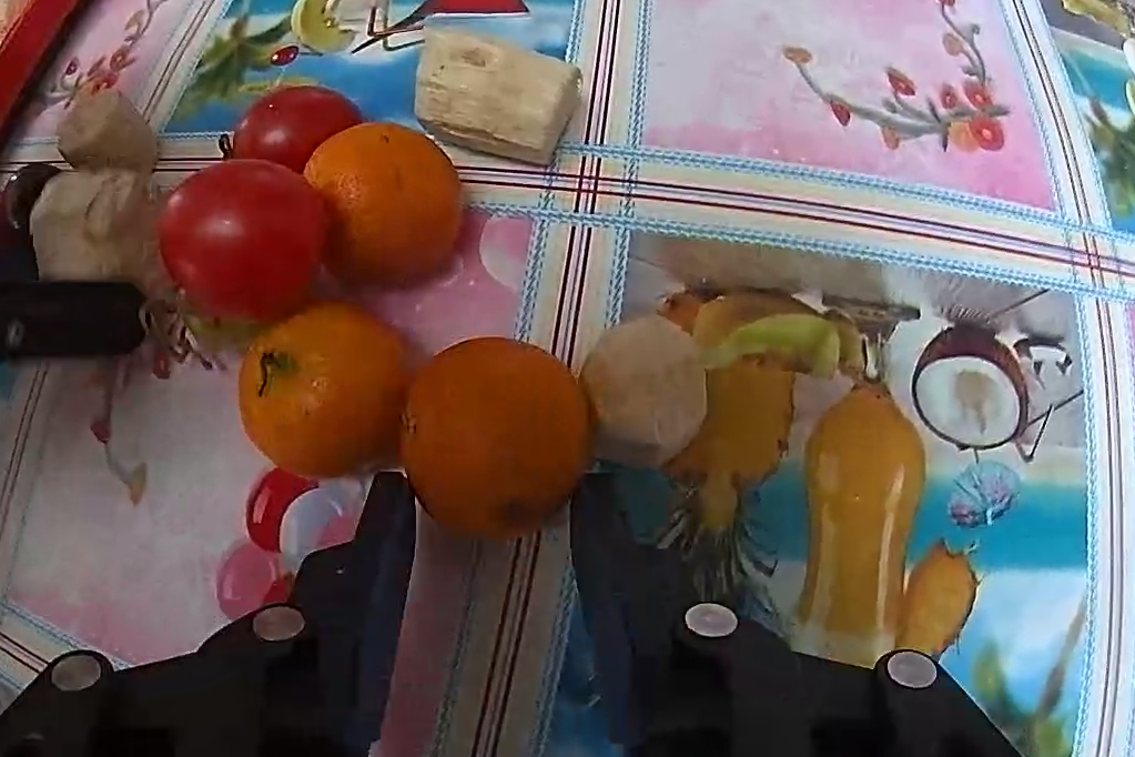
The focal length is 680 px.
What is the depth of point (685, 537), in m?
0.129
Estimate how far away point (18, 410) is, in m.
0.166
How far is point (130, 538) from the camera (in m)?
0.146
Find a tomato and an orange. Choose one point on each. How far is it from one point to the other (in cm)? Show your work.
Tomato: pixel (244, 228), depth: about 11.4 cm
Orange: pixel (497, 423), depth: about 10.9 cm
Gap across the image: about 5.5 cm
Depth gap = 11.4 - 10.9 = 0.5 cm
Total distance = sqrt(gap across the image^2 + depth gap^2) = sqrt(5.5^2 + 0.5^2) = 5.5 cm
